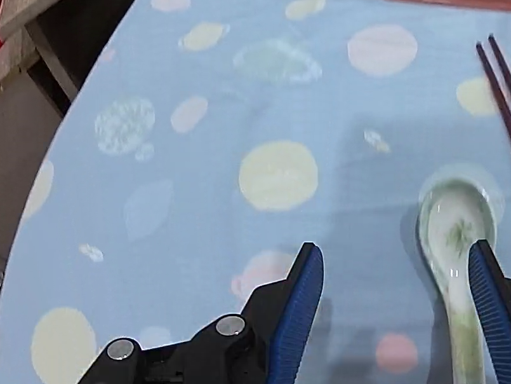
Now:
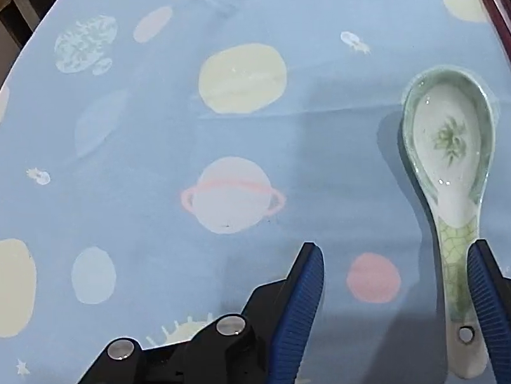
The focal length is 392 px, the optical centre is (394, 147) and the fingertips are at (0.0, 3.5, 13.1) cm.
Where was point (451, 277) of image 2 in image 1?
[458, 353]
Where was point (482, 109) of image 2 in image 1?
[486, 213]
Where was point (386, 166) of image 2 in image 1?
[407, 259]
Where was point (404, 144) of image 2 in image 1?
[420, 241]
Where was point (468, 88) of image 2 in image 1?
[475, 194]
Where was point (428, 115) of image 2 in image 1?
[440, 217]
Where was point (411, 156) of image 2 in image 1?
[425, 251]
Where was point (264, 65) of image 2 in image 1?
[297, 164]
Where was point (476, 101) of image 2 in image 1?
[481, 205]
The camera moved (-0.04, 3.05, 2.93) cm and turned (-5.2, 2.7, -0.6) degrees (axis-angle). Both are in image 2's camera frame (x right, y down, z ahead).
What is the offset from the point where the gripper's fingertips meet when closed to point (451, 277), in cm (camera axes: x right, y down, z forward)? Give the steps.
Same point in image 1: (458, 353)
Lens distortion: too large to triangulate
Depth ≈ 13.6 cm
Right of the camera ≈ 2.1 cm
Down from the camera ≈ 4.7 cm
From the fingertips = (right, down, depth) − fingertips = (2.1, 4.7, 13.6) − (0.0, 3.5, 13.1) = (2.1, 1.2, 0.5) cm
Would closing now pinch that exact spot? maybe
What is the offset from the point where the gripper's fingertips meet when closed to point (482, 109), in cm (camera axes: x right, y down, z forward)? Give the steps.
Same point in image 1: (486, 213)
Lens distortion: small
Without the rotation = (486, 213) rotated by (5.2, -2.7, 0.6) degrees = (465, 177)
Parallax in y = 177 − 109 = 68 px
Pixels from centre = 177 − 147 = 30 px
Depth = (focal length × move down − pixels from centre × move ahead) ÷ parallax = (392 × 3.05 − 30 × 2.93) ÷ 68 = (1195.6 − 87.9) ÷ 68 = 1107.7 ÷ 68 = 16.3 cm
Right of the camera = (x − centre x) × depth ÷ focal length = (482 − 394) × 16.3 ÷ 392 = 3.7 cm
Down from the camera = (y − centre y) × depth ÷ focal length = (109 − 147) × 16.3 ÷ 392 = -1.6 cm
From the fingertips = (right, down, depth) − fingertips = (3.7, -1.6, 16.3) − (0.0, 3.5, 13.1) = (3.7, -5.1, 3.2) cm
Would closing now pinch that exact spot? no
